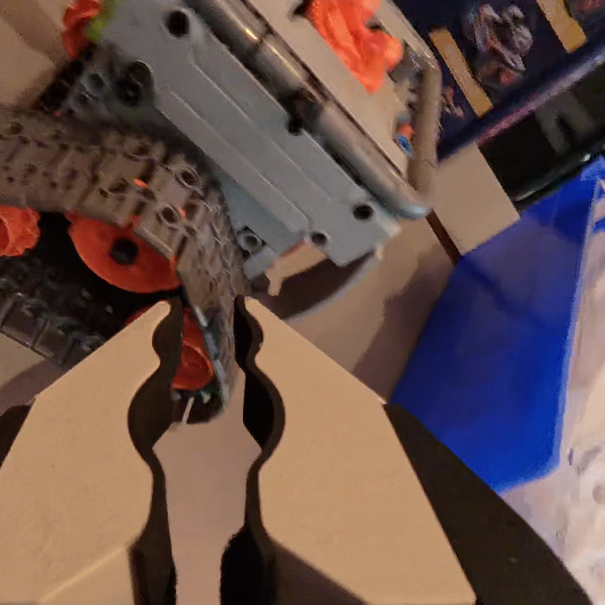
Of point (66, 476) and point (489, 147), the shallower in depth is point (66, 476).
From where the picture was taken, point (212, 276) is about 14 cm away.
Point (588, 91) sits 128 cm from the camera.
